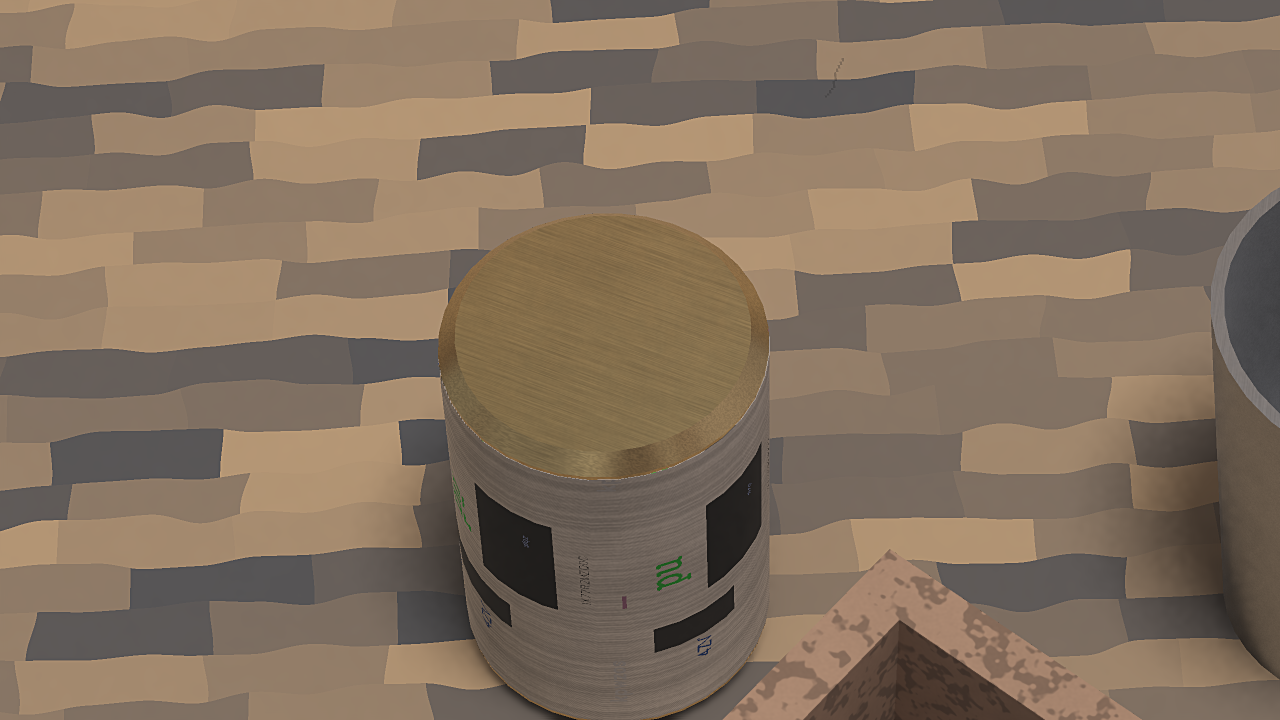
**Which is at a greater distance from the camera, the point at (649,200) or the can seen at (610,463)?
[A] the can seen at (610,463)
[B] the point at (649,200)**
[B] the point at (649,200)

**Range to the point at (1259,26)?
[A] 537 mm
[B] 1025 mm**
[B] 1025 mm

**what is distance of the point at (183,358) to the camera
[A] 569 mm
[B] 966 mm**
[B] 966 mm

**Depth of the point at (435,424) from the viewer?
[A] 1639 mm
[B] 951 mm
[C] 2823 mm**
[B] 951 mm

